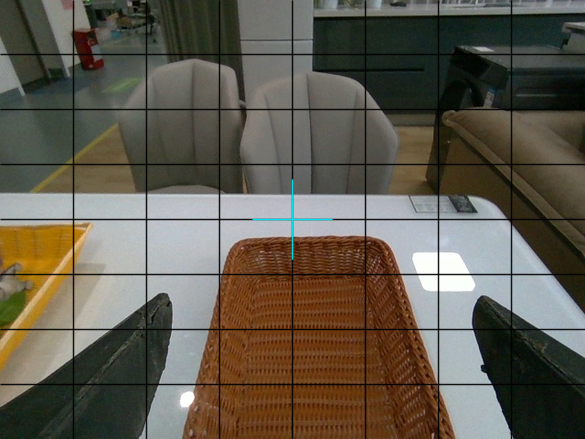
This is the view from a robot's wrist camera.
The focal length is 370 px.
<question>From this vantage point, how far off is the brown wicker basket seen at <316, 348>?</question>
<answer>469 millimetres</answer>
